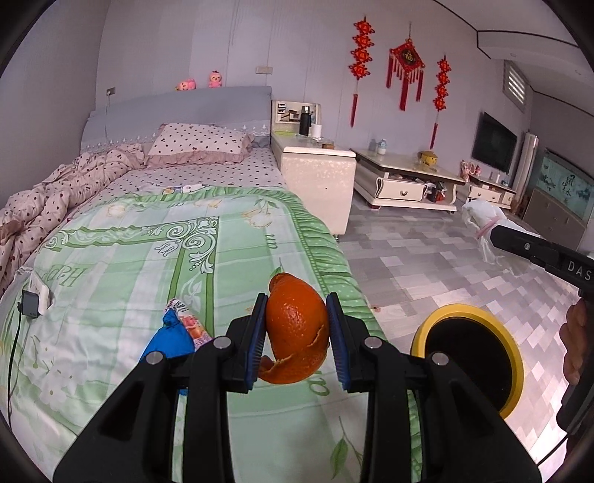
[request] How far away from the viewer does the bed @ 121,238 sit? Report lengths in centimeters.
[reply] ~53.5 cm.
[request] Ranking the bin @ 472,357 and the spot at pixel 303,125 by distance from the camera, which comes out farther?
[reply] The spot at pixel 303,125.
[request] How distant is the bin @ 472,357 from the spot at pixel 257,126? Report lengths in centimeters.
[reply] ~200.5 cm.
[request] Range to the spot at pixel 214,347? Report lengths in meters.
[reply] ~0.072 m.
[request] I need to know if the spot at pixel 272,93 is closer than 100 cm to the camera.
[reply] No.
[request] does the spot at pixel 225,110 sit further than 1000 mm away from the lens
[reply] Yes.
